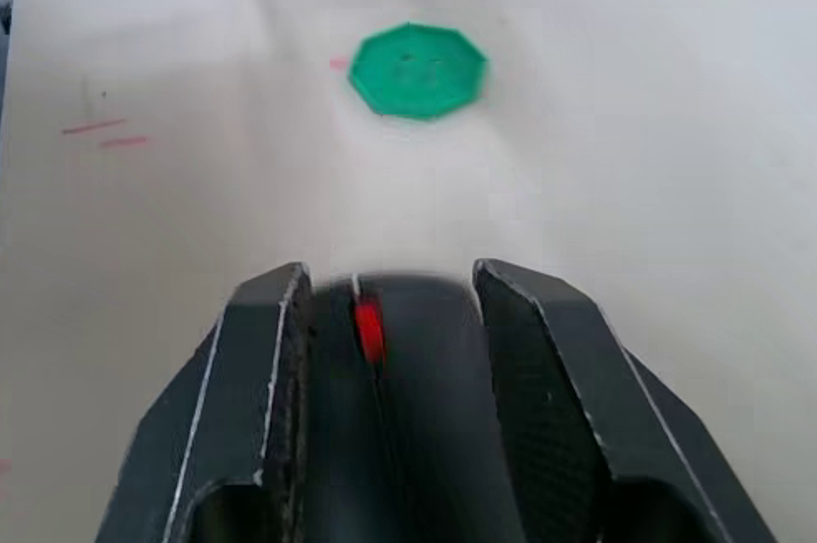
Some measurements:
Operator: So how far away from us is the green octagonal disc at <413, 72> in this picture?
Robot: 23.3 centimetres
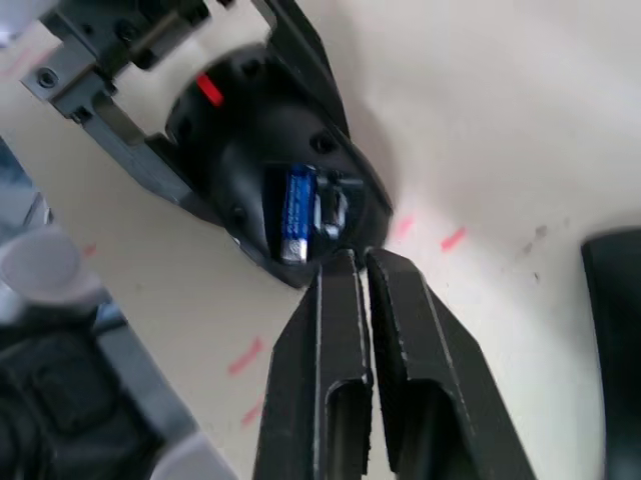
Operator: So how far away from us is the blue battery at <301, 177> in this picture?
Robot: 15.4 centimetres
